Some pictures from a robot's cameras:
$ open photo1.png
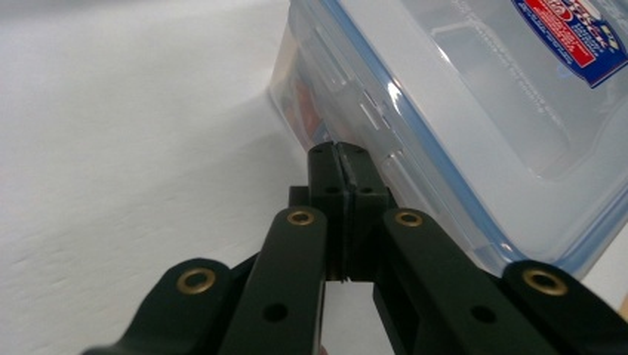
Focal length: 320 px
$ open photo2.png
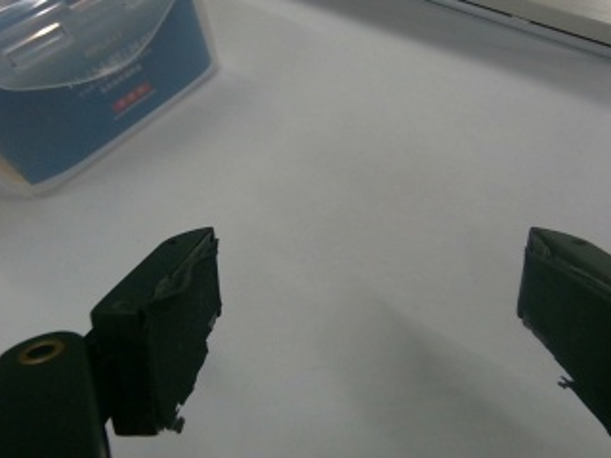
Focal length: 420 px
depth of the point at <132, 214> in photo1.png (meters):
0.115
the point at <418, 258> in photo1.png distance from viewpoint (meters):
0.065
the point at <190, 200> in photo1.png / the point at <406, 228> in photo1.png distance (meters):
0.085
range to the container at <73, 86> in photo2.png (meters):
0.175
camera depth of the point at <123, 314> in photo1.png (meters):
0.104
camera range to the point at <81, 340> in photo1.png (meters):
0.098
